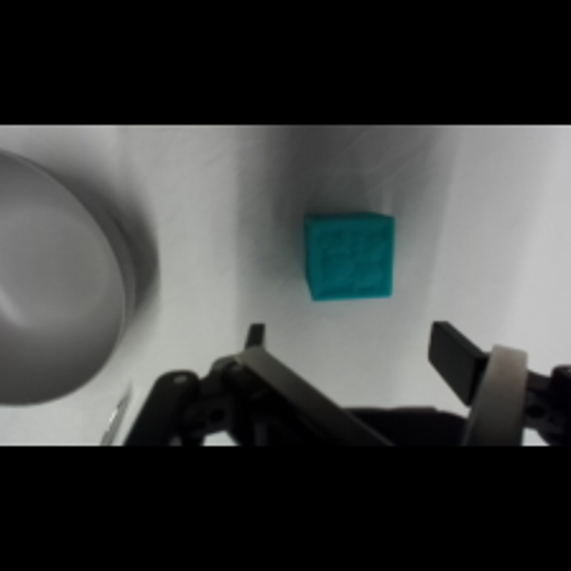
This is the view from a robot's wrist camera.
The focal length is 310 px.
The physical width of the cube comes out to 5.7 centimeters.
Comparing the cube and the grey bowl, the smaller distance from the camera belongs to the cube.
